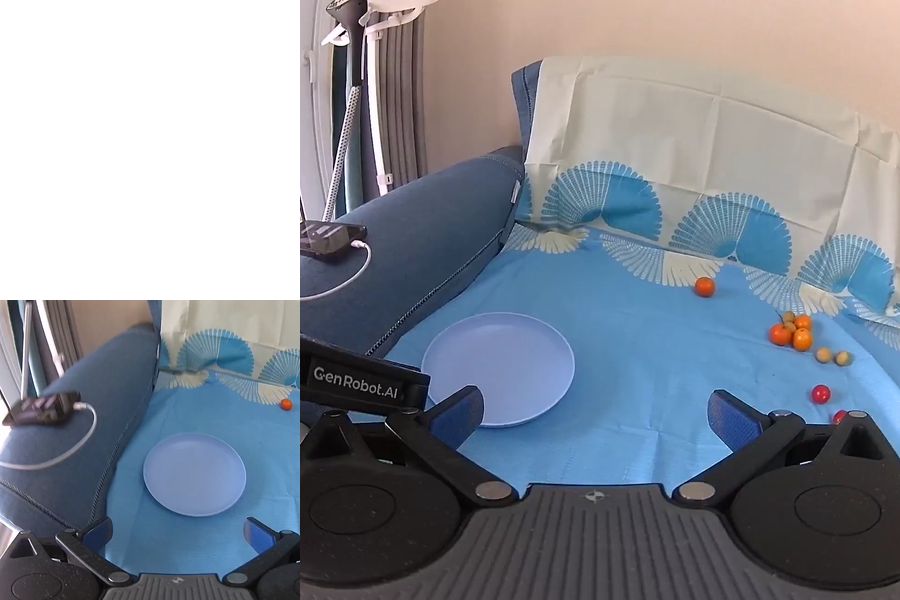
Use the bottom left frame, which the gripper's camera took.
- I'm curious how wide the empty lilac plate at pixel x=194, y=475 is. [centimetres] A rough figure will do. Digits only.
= 20
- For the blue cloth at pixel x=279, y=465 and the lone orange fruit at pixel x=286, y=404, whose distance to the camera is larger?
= lone orange fruit
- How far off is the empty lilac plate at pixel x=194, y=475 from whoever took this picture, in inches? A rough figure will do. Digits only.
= 16
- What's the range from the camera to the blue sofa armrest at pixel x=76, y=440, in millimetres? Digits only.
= 271
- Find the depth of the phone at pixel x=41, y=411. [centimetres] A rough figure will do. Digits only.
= 27
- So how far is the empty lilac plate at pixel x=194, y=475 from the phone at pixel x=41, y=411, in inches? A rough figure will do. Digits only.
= 12
